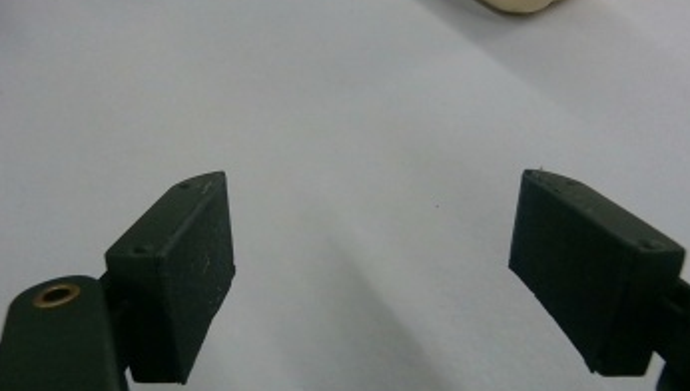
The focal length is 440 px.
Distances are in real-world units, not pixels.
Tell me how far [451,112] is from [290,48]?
0.299ft

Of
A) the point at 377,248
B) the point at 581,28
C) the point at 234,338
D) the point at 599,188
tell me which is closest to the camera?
the point at 234,338

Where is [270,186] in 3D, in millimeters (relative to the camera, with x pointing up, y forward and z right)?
(4, 180, -31)

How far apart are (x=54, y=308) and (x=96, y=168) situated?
13.3 cm

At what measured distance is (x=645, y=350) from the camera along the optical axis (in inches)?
2.96

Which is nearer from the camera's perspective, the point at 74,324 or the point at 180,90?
the point at 74,324

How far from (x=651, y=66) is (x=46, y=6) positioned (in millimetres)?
335

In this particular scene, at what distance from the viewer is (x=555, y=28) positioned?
0.25 metres

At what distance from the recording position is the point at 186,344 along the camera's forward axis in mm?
78

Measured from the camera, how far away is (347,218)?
0.17 meters

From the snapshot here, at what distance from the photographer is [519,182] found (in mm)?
187

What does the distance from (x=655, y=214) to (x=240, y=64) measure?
0.663 feet

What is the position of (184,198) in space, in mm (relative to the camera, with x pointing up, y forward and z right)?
(-1, 89, -33)

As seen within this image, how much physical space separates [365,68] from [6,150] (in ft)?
0.55

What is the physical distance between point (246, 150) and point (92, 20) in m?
0.13

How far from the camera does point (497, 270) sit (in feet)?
0.53

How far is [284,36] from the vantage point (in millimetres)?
236

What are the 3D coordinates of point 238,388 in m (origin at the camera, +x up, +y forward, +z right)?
(-0.061, 0.134, -0.034)

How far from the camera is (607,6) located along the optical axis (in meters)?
0.27

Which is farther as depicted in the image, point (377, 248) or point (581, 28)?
point (581, 28)

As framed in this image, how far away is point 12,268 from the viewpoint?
0.15 metres

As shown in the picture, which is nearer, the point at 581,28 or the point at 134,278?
the point at 134,278

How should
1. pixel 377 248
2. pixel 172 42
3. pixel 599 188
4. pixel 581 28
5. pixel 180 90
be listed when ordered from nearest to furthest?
pixel 377 248 → pixel 599 188 → pixel 180 90 → pixel 172 42 → pixel 581 28
